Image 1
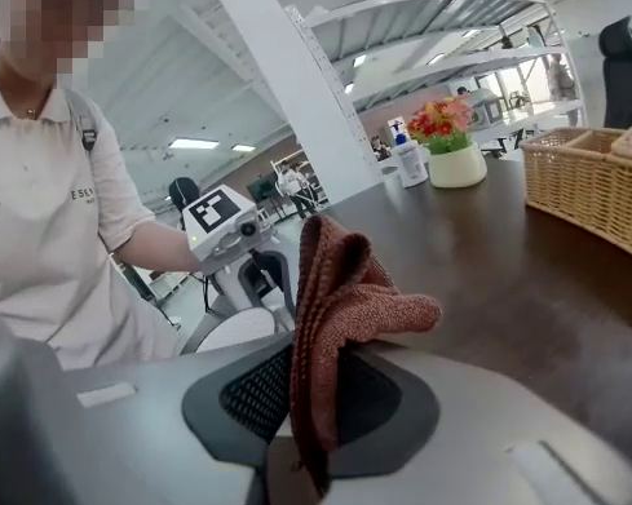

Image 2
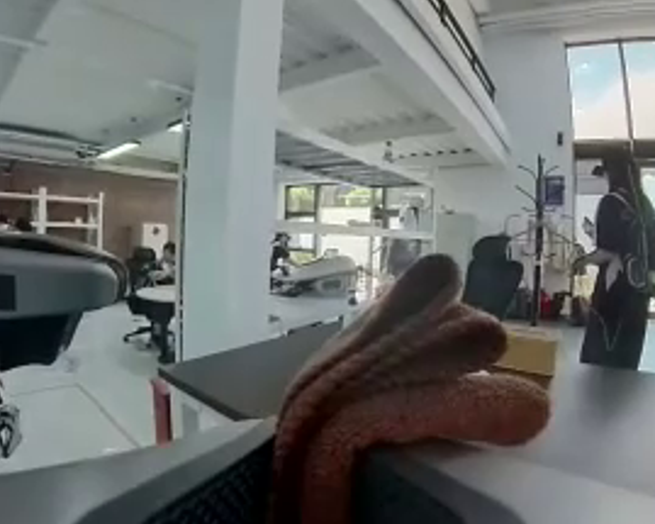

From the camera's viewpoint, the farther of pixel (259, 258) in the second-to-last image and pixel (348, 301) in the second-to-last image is pixel (259, 258) in the second-to-last image.
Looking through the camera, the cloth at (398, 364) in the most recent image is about 0.088 m away.
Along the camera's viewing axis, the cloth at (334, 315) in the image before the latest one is 0.089 m out.
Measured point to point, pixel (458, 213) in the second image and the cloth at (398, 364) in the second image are 6.354 m apart.
